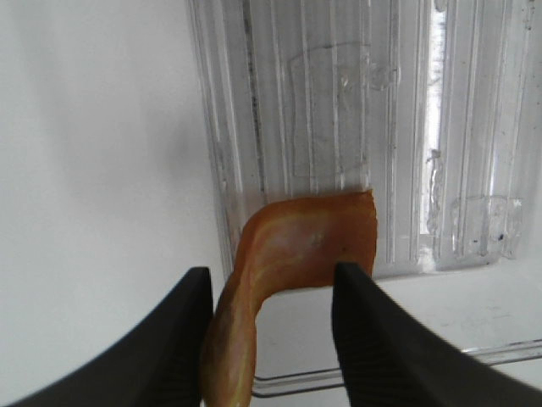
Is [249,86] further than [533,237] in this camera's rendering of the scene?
No

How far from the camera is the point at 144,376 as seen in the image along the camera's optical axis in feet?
0.22

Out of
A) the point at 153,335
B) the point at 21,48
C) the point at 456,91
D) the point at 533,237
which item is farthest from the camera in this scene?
the point at 533,237

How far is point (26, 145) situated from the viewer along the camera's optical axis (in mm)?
161

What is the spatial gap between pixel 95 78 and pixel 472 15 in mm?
145

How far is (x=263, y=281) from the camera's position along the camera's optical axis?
17.9 cm

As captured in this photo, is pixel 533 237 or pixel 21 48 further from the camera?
pixel 533 237

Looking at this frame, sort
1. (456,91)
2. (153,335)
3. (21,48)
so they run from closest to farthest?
(153,335) → (21,48) → (456,91)

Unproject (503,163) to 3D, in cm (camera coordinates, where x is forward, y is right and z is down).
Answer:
(18.4, 10.2, -0.9)

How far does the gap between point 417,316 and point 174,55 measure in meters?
0.16

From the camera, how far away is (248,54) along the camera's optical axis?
0.521 ft

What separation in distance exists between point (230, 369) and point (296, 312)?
89mm

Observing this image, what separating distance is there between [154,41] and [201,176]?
5.4 cm

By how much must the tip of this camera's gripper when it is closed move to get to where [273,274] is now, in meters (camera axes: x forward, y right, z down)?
(0.061, 0.002, 0.007)

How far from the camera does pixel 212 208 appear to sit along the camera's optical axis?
177 millimetres

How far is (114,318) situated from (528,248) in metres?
0.20

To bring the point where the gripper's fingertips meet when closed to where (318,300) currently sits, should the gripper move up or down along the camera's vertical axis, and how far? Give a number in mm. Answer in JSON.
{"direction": "down", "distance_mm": 23}

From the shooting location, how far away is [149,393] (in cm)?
6.2

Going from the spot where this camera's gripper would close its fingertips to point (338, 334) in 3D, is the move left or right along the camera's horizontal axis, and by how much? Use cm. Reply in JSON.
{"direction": "right", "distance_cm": 1.9}

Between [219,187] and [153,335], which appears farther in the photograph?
[219,187]

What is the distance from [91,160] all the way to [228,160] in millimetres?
53

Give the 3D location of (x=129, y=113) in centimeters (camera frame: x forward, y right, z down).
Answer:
(16.1, -5.4, -2.8)

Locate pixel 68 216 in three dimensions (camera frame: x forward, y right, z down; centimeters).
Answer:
(17.2, -8.2, 1.3)

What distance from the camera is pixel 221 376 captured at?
109mm

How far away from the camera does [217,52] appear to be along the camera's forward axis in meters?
0.16

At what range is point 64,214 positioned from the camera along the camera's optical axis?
6.75 inches

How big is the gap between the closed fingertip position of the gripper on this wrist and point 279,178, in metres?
0.07
